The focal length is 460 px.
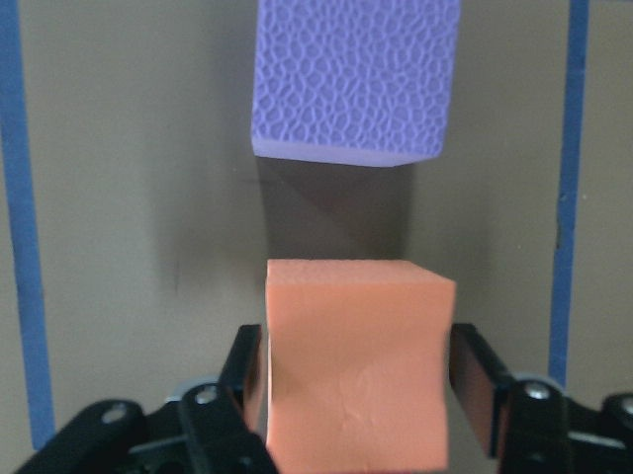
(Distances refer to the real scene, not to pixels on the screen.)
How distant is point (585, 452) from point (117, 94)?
0.19 m

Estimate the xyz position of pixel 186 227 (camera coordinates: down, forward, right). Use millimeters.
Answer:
(-3, 194, -58)

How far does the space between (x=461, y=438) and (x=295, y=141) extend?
175 millimetres

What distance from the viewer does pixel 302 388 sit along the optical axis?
0.15 meters

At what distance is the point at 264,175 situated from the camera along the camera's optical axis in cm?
19.6

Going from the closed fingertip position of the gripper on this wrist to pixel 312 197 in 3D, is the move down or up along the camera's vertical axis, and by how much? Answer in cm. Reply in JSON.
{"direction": "up", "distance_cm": 5.5}

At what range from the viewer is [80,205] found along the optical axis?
0.19m

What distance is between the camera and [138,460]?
0.10 metres

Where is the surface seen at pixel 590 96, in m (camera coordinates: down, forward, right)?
(-0.065, 0.215, 0.124)

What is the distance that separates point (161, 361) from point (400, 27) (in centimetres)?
16.1

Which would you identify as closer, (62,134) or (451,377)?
(451,377)

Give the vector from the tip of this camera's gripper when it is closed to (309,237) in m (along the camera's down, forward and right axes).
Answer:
(-0.038, 0.043, -0.018)

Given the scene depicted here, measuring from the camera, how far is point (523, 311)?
224mm

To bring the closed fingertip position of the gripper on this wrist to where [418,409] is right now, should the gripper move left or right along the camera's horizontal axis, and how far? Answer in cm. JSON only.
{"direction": "right", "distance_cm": 2.0}

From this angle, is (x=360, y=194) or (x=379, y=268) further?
(x=360, y=194)

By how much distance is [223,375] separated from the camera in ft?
0.40

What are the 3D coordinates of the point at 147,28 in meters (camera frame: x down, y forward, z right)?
(-0.082, 0.182, -0.070)

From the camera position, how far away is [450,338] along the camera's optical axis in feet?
0.51

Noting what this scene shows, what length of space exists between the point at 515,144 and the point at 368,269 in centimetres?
9.5

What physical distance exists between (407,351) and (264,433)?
3.42 inches

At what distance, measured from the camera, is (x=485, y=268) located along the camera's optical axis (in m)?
0.22

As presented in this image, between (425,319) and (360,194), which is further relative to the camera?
(360,194)

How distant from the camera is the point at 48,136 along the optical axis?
7.13 inches

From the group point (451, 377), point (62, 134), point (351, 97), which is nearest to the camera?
point (351, 97)

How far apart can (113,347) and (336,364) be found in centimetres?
10.5

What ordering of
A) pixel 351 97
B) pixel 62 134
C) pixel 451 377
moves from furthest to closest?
pixel 62 134 > pixel 451 377 > pixel 351 97

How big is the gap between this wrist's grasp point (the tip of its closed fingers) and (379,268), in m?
0.04
